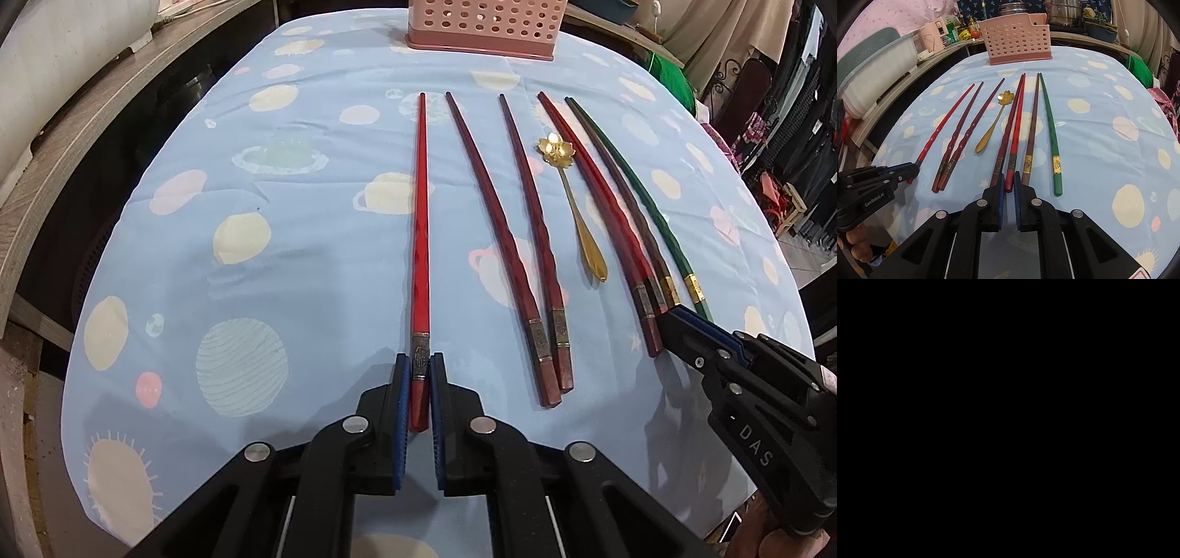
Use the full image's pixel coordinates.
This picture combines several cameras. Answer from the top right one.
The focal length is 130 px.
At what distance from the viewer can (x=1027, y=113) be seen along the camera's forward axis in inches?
7.09

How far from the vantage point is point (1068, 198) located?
105 mm

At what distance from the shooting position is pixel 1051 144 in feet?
0.463

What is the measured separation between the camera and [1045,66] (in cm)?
26.7

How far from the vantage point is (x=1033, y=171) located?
0.419ft

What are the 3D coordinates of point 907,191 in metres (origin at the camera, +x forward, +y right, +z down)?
(0.138, -0.142, 0.066)

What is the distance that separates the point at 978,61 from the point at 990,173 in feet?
1.419

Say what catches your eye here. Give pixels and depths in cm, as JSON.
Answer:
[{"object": "pink basket", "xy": [1016, 44], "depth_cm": 28.2}, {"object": "gold spoon", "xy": [994, 122], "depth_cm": 18.1}]

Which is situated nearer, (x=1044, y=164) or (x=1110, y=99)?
(x=1044, y=164)

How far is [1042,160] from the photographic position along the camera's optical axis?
0.133 metres

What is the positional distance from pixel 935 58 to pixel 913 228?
0.570m

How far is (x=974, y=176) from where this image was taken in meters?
0.137

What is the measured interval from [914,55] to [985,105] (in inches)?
19.64

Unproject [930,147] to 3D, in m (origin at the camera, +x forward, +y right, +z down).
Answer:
(0.178, -0.120, 0.005)

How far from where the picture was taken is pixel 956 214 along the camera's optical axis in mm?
67

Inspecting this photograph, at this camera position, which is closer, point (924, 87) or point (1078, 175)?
point (1078, 175)

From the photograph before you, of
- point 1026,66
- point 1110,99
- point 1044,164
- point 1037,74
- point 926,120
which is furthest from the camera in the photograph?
point 1026,66

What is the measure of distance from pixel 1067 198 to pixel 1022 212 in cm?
5.9
